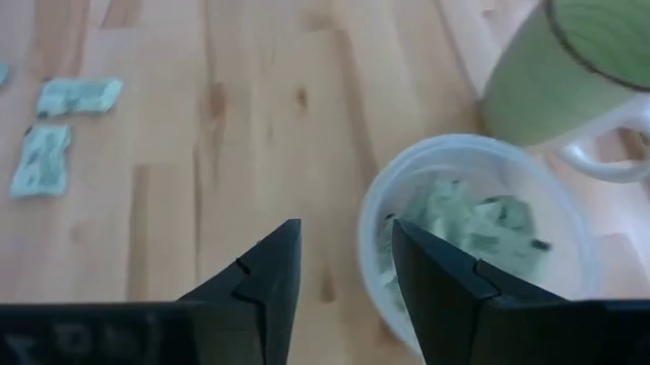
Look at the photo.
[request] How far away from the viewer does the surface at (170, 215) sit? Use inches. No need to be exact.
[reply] approximately 9 inches
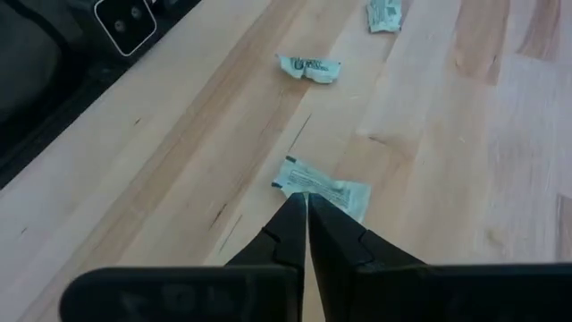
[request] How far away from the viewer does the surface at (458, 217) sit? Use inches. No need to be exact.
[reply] approximately 7 inches
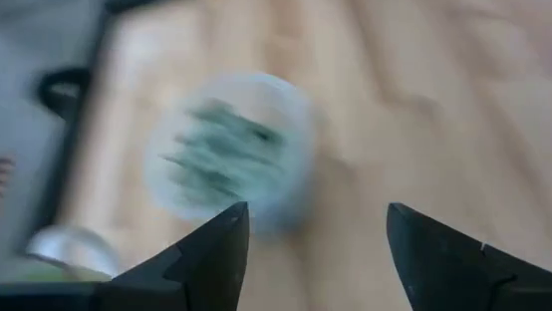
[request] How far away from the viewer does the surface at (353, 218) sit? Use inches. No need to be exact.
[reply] approximately 9 inches
